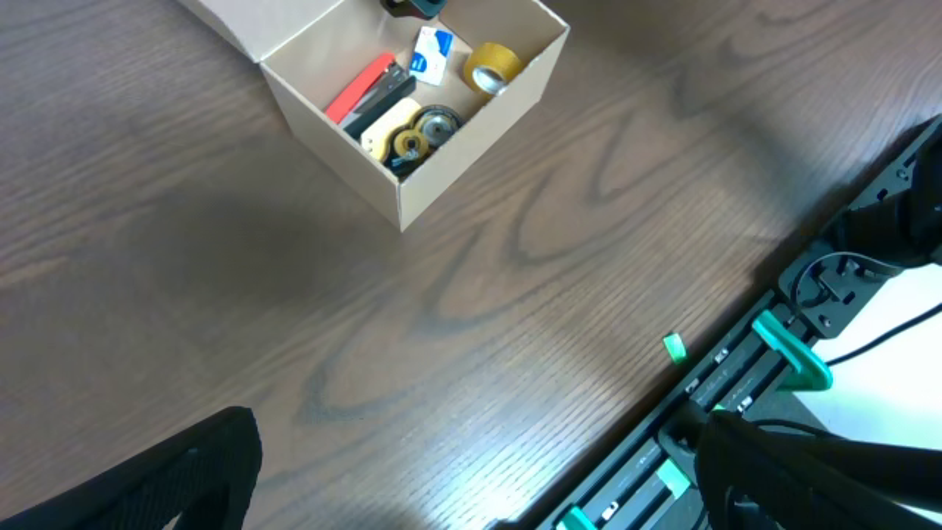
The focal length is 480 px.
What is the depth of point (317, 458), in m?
0.360
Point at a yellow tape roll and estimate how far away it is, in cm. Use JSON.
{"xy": [489, 66], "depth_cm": 41.2}
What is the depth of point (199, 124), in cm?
41.8
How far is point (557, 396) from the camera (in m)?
0.393
